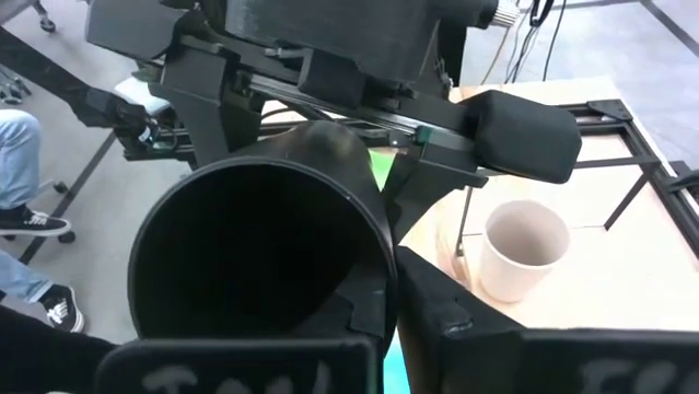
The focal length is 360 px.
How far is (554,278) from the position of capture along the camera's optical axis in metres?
0.456

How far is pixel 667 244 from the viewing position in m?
0.509

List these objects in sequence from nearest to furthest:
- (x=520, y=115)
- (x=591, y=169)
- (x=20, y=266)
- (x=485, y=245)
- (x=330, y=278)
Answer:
1. (x=520, y=115)
2. (x=330, y=278)
3. (x=485, y=245)
4. (x=591, y=169)
5. (x=20, y=266)

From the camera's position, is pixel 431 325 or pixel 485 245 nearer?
pixel 431 325

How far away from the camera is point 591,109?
2.218 ft

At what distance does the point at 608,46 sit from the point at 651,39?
0.258m

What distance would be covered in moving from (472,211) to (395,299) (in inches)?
21.09

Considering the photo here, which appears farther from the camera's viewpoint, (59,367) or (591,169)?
(59,367)

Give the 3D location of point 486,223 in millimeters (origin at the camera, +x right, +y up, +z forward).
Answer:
(148, -29, 384)

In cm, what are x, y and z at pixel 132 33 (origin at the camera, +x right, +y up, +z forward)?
(-7.5, 5.7, 12.2)

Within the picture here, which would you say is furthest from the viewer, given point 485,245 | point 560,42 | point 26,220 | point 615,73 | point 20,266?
point 560,42

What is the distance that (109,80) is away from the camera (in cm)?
269.0

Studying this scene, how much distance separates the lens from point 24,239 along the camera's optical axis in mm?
1797

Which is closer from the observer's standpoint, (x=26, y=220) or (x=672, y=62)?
(x=26, y=220)

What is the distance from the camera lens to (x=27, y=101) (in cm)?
268.9

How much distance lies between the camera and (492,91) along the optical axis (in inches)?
5.29

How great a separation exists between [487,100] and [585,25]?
117.68 inches

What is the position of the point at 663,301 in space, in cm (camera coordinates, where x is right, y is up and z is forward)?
(41.2, -13.7, 46.2)

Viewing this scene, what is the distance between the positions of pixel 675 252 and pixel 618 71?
2.089 m

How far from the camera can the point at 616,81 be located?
2.014 meters

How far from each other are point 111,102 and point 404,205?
0.732 m

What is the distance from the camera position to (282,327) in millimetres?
132

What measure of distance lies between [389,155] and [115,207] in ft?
5.842
